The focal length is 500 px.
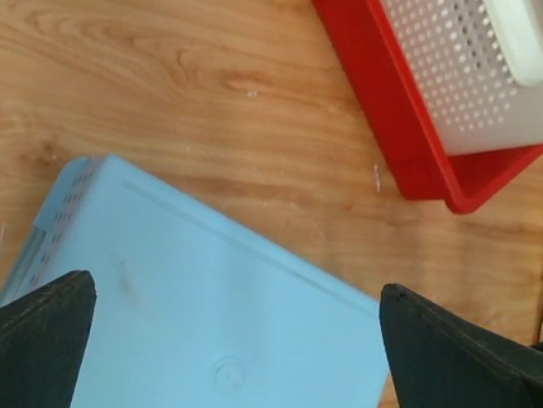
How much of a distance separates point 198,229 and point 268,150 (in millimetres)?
153

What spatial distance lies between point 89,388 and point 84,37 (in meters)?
0.256

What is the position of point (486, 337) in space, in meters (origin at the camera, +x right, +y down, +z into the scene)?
(0.043, 0.027, 0.101)

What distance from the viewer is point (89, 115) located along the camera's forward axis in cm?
36.9

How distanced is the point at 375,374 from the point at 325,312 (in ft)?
0.225

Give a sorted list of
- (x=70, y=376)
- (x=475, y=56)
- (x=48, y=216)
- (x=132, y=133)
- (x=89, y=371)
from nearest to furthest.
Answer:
(x=70, y=376), (x=89, y=371), (x=48, y=216), (x=132, y=133), (x=475, y=56)

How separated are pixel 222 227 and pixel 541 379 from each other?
0.842ft

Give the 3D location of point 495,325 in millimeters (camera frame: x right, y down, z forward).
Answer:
(258, 140, 581)

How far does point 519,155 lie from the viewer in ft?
1.650

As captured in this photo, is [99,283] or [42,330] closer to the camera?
[42,330]

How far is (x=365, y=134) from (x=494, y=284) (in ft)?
0.803

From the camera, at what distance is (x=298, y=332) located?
34.7cm

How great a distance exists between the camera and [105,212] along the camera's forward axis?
0.943 ft

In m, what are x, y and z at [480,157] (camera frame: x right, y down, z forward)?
(0.215, -0.047, 0.528)

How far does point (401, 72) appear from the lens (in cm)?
42.7

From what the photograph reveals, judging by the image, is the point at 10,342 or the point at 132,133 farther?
the point at 132,133

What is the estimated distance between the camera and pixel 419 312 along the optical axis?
0.119 m

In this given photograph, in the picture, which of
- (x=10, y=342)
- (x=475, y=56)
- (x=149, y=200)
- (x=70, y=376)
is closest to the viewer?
(x=10, y=342)

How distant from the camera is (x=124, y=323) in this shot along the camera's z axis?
11.26 inches

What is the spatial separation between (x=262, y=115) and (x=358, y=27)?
0.113 meters

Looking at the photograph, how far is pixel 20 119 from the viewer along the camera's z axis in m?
0.344

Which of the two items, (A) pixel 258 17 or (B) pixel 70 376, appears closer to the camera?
(B) pixel 70 376

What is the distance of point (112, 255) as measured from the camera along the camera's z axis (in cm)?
28.6
